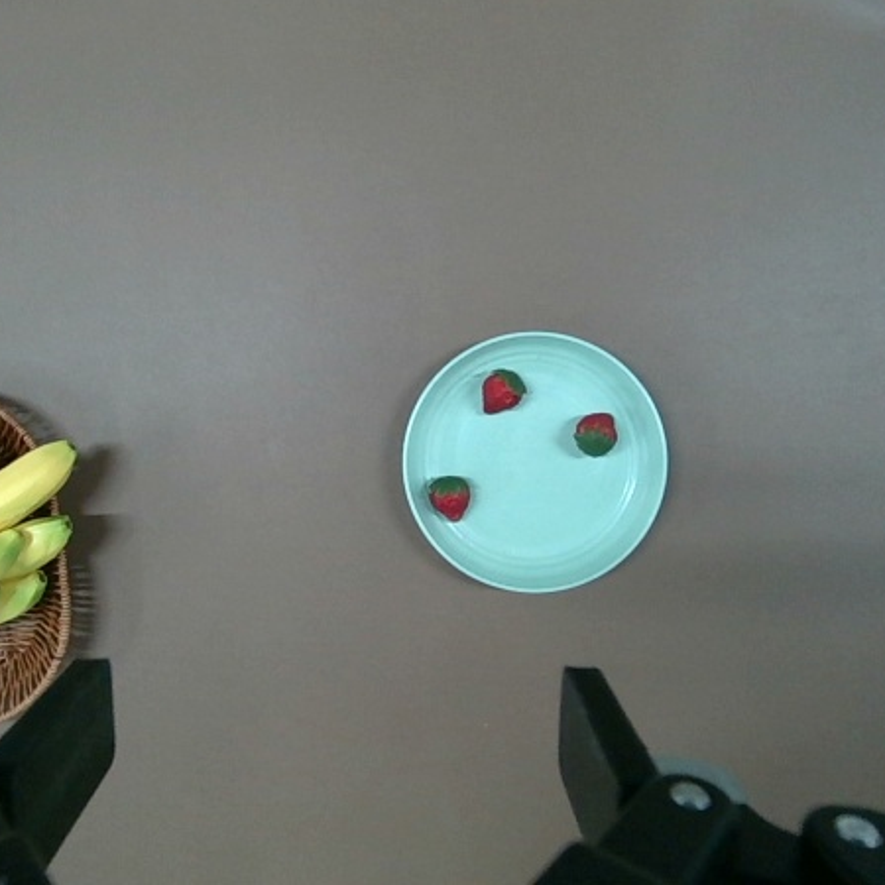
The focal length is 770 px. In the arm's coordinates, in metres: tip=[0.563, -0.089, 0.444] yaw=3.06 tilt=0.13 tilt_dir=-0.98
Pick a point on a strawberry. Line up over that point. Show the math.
Strawberry: at (504, 388)
Going straight down, the gripper lands at: (417, 507)
Offset right in the picture: about 0.067 m
Offset up in the picture: about 0.090 m
Picture right, in the arm's axes = (cos(yaw), sin(yaw)) = (cos(3.06), sin(3.06)) = (-0.997, 0.082)
Picture up, in the arm's axes = (-sin(yaw), cos(yaw)) = (-0.082, -0.997)
Move = offset right * picture right + offset up * picture up = 0.067 * (-0.997, 0.082) + 0.090 * (-0.082, -0.997) = (-0.074, -0.084) m
Goal = tip + move = (0.563, -0.089) + (-0.074, -0.084) = (0.489, -0.173) m
Length of the move = sqrt((-0.074)^2 + (-0.084)^2) = 0.112 m
Lined up already (within 0.02 m)? 0.112 >= 0.02, so no
